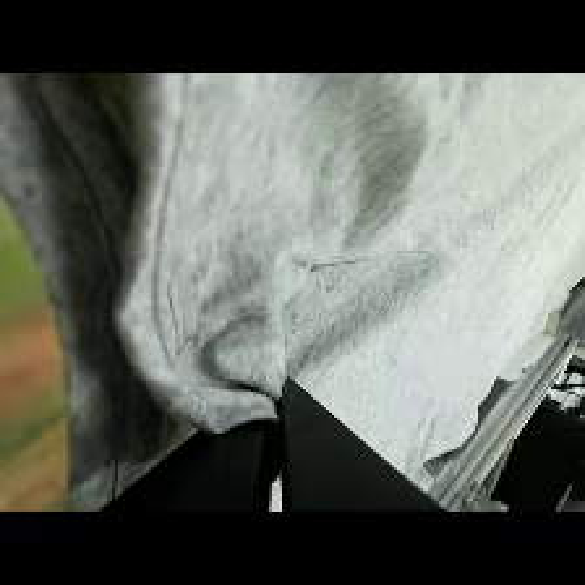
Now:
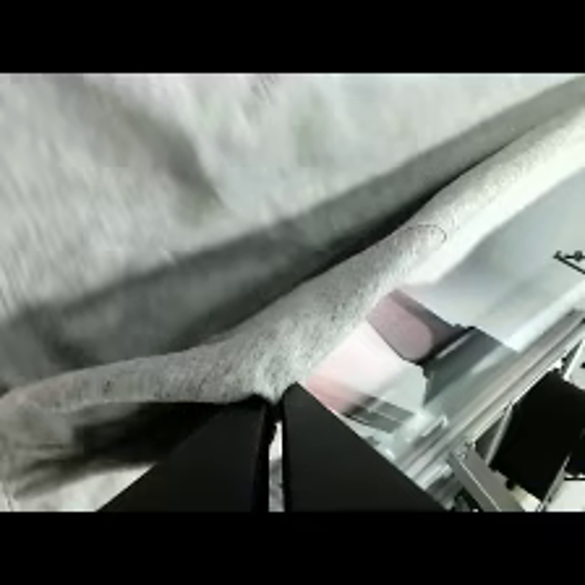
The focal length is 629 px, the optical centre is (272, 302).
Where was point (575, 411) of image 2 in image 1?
[575, 447]
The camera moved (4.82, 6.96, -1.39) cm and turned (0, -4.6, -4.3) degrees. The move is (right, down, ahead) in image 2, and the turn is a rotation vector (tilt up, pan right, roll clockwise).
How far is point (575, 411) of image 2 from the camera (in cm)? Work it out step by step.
In image 1: (575, 447)
Lens distortion: small
Without the rotation = (575, 447) rotated by (0, 4.6, 4.3) degrees = (627, 478)
Shift in y = 478 - 411 = 67 px
Pixels from centre = 478 - 302 = 176 px
Depth = (focal length * move down - pixels from centre * move ahead) / shift = (629 * 6.96 - 176 * (-1.39)) / 67 = (4377.84 - (-244.64)) / 67 = 4622.48 / 67 = 69.0 cm
